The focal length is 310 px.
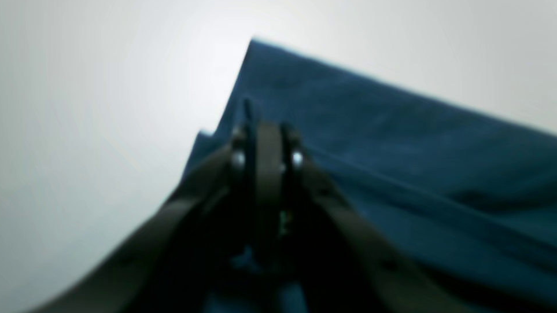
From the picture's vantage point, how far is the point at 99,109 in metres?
0.148

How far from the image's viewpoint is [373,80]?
0.173m

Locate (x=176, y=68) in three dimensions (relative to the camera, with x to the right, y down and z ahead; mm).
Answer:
(-53, -45, 160)

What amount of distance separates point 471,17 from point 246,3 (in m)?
0.136

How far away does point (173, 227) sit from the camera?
0.071 m

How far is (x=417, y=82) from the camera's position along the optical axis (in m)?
0.179

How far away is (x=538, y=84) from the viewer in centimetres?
19.5

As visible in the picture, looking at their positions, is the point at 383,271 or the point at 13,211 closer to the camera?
the point at 383,271

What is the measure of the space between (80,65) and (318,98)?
0.121 meters

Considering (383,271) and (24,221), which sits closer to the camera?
(383,271)

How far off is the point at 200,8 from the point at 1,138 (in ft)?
0.383

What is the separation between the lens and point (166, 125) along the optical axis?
0.497 feet

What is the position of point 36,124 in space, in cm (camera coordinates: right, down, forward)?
(-11.4, -1.5, 14.0)

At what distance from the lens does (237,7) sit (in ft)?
0.574

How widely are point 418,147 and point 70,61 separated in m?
0.184

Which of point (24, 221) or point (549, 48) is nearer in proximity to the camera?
point (24, 221)

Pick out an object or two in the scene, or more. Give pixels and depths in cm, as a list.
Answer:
- T-shirt [431,171]: 16.9 cm
- table [26,96]: 14.2 cm

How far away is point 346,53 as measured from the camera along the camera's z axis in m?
0.176
